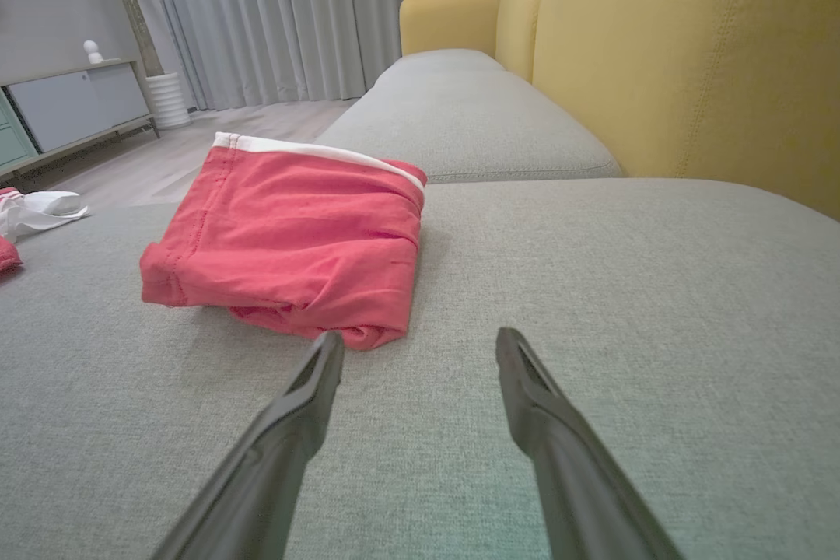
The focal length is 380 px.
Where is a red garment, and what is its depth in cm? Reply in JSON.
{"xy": [287, 247], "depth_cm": 22.7}
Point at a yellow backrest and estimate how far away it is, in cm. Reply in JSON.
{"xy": [747, 92], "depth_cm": 43.9}
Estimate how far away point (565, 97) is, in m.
0.949
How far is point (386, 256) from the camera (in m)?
0.215
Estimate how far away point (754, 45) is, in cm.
41.2
